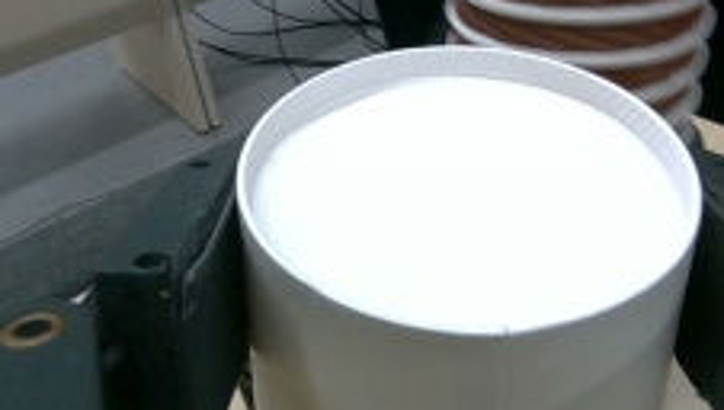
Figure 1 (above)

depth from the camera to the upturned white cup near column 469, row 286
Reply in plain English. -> Depth: 2.6 inches.
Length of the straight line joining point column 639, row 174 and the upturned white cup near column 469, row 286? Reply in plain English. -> Around 1.1 inches, point to point.
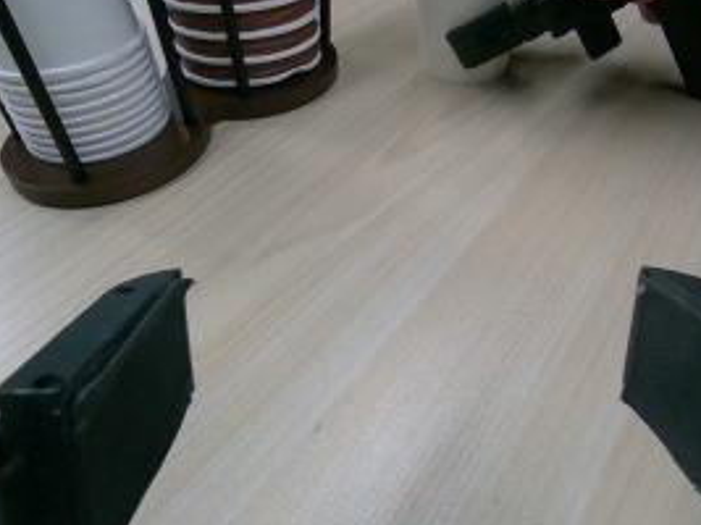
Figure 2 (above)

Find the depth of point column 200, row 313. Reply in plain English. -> The depth is 8.7 inches.
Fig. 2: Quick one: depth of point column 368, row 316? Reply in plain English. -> It's 8.5 inches away.
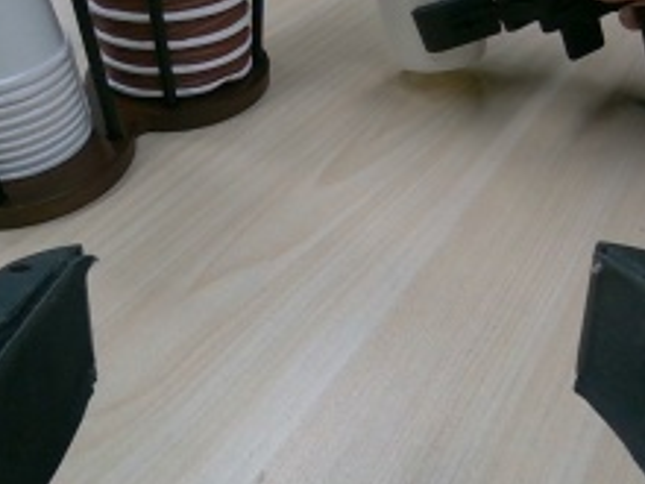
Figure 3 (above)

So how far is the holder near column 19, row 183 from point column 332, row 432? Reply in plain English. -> About 7.2 inches apart.
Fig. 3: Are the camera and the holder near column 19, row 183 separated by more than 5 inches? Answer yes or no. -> Yes
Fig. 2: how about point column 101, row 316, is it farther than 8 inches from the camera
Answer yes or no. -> No
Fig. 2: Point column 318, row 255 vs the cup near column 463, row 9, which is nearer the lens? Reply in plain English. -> Closer: point column 318, row 255
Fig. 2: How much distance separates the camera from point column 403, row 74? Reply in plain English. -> 14.0 inches from the camera.
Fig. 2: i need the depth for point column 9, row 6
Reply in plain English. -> That's 9.1 inches.
